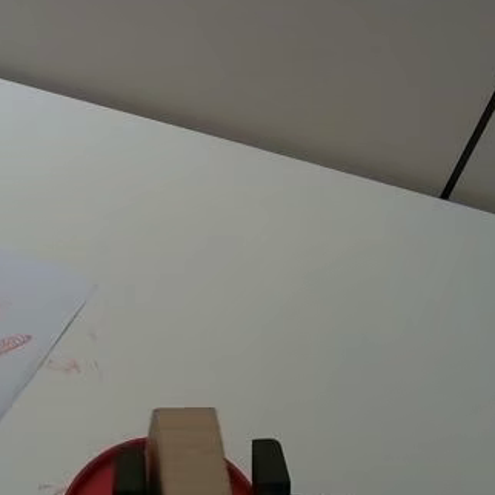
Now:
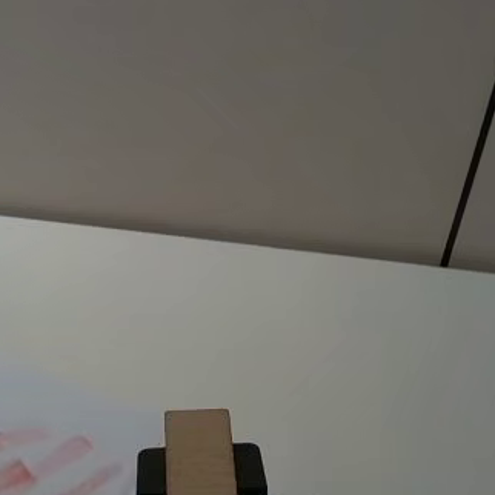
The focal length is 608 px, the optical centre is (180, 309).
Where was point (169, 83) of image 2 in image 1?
out of view
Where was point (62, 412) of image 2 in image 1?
out of view
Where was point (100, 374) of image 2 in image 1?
[17, 236]
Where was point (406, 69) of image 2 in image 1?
out of view
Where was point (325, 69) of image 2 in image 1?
out of view
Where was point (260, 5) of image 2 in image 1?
out of view
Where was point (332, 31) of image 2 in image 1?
out of view
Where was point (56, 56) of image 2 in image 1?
out of view
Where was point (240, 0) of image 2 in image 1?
out of view
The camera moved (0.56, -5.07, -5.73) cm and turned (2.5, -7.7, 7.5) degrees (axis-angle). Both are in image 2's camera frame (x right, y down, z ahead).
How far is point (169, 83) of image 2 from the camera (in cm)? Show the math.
Same point in image 1: out of view, so can't triangulate
Depth by eye ~ 35.3 cm
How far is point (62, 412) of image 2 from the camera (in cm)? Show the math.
Same point in image 1: out of view, so can't triangulate
Depth by eye ~ 32.7 cm
